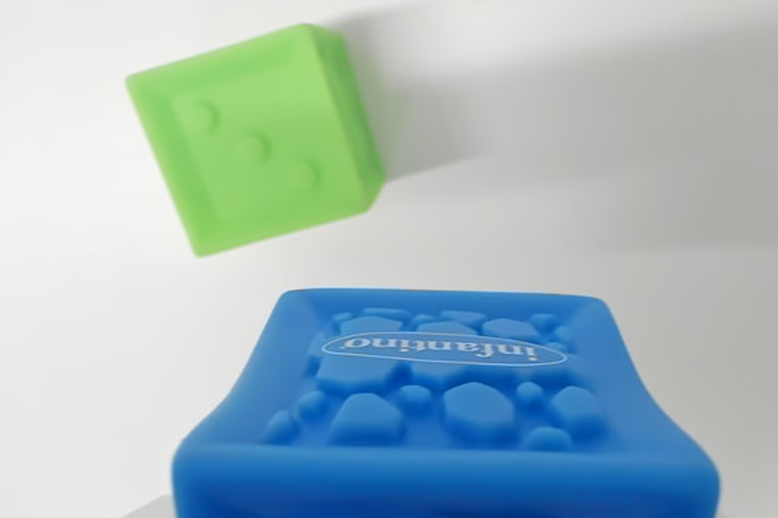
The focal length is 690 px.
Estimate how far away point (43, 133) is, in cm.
25.1
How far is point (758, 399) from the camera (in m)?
0.279
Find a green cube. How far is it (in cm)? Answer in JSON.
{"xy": [256, 138], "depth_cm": 20.0}
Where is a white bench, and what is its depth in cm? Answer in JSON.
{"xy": [713, 122], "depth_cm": 24.8}
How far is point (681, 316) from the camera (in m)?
0.269
